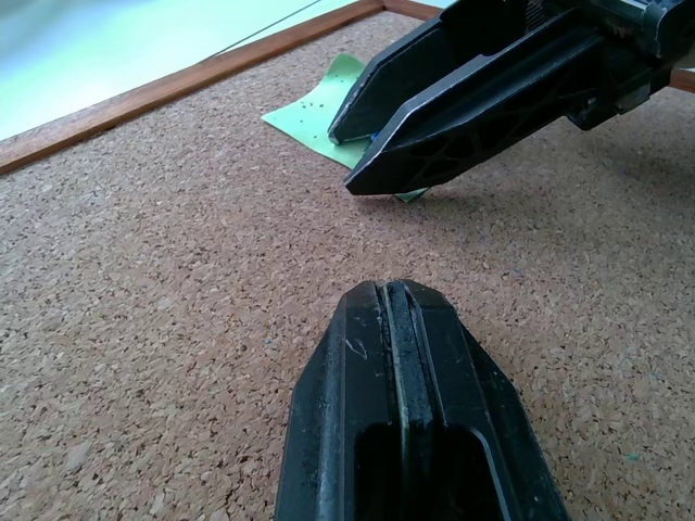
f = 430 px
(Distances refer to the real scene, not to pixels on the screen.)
The spot at column 236, row 359 and the spot at column 578, row 495: distance?
Answer: The spot at column 236, row 359 and the spot at column 578, row 495 sit about 7.7 centimeters from each other.
The spot at column 252, row 154 and the spot at column 8, row 165: distance?
Answer: The spot at column 252, row 154 and the spot at column 8, row 165 sit about 8.6 centimeters from each other.
The spot at column 610, row 295 and the spot at column 291, row 115: distance?
Answer: The spot at column 610, row 295 and the spot at column 291, row 115 sit about 13.3 centimeters from each other.
Please report the distance between the lens and the spot at column 291, row 115.
Answer: The spot at column 291, row 115 appears at a camera distance of 17.7 centimeters.
